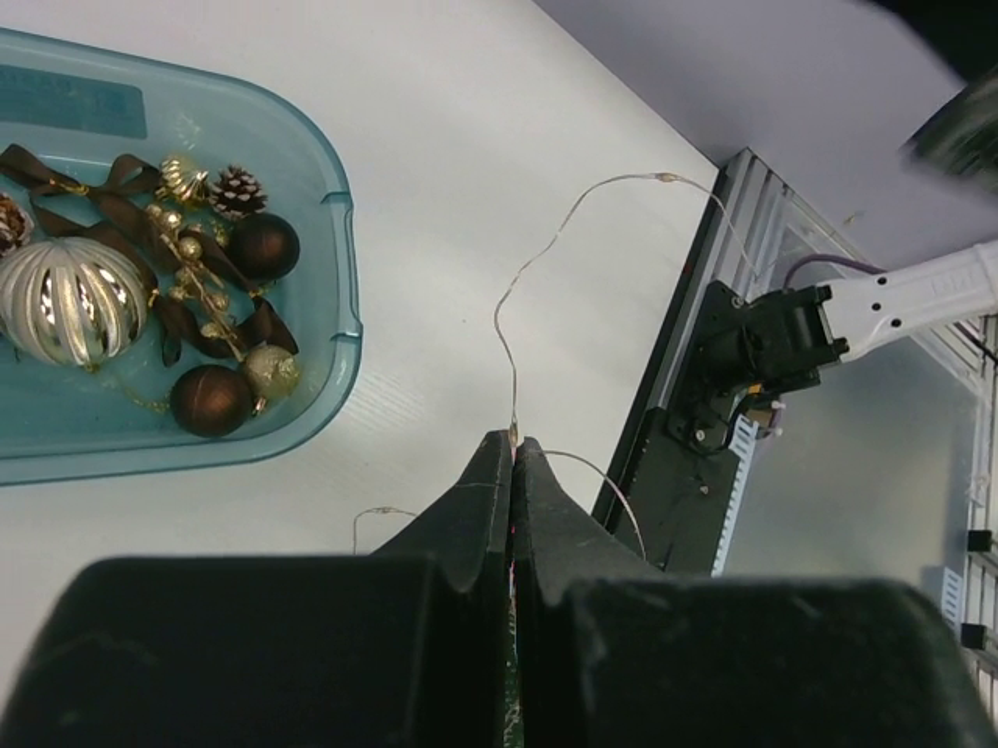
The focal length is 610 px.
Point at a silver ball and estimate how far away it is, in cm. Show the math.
Location: (72, 301)
Edge pixels: (74, 237), (74, 366)
Apparent span = 366 - 237 = 129 px
Physical span: about 7.4 cm
Depth = focal length * physical span / apparent span = 610 * 7.4 / 129 = 35.0 cm
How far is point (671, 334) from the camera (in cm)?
63.8
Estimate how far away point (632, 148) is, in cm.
67.7
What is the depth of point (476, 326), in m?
0.530
